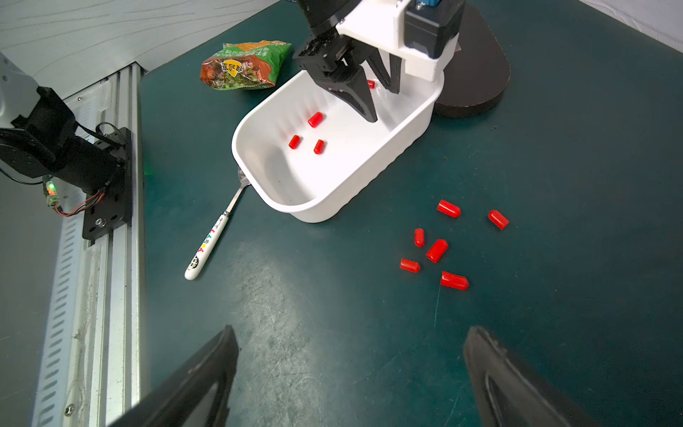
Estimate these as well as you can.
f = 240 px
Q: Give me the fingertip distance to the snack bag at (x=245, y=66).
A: Approximately 40.3 cm
